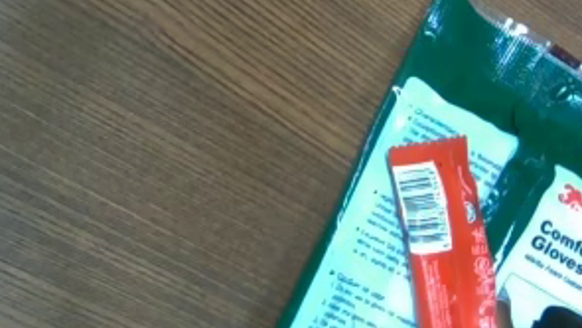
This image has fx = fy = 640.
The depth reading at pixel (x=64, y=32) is 21 centimeters.
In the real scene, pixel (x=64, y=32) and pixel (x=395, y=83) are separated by 13 centimeters, point to point.
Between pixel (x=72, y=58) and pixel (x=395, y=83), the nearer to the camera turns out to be pixel (x=72, y=58).
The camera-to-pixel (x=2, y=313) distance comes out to 21 centimeters.
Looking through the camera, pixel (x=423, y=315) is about 25 centimeters away.
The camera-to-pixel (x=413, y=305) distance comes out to 26 centimeters.
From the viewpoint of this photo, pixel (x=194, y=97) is 23 centimeters away.
